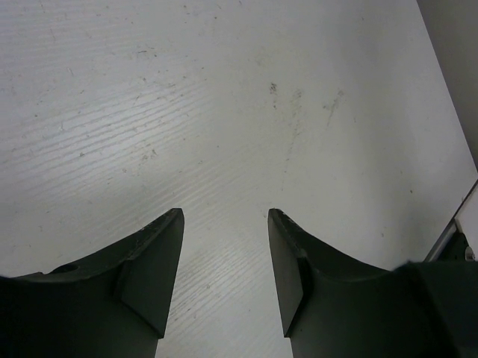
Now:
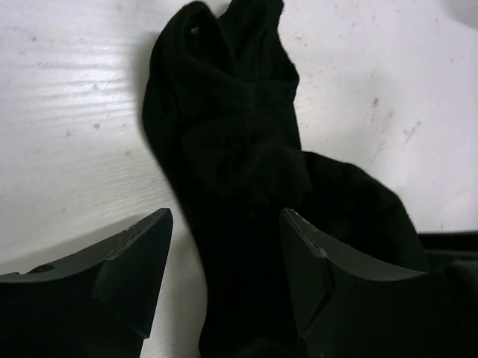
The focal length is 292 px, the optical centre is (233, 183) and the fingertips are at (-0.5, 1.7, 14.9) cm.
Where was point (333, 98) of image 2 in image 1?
[211, 99]
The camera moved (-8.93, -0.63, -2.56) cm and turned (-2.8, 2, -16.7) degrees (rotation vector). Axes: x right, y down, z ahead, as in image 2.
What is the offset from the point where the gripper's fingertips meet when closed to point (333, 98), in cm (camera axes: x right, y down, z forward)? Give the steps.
In image 1: (211, 99)
Lens distortion: small
With the camera's turn undone = (211, 99) rotated by (2.8, -2, 16.7) degrees = (228, 79)
Parallax in x = 228 − 333 = -105 px
Pixels from centre = 228 − 233 = -5 px
Depth = (focal length × move right − pixels from centre × move ahead) ÷ parallax = (292 × (-8.93) − (-5) × (-2.56)) ÷ (-105) = (-2607.56 − 12.8) ÷ (-105) = -2620.36 ÷ (-105) = 25.0 cm
Right of the camera = (x − centre x) × depth ÷ focal length = (333 − 233) × 25.0 ÷ 292 = 8.6 cm
Down from the camera = (y − centre y) × depth ÷ focal length = (98 − 183) × 25.0 ÷ 292 = -7.3 cm
Offset = (right, down, depth) − fingertips = (8.6, -7.3, 25.0) − (-0.5, 1.7, 14.9) = (9.1, -9.0, 10.1) cm
Between the fingers? no
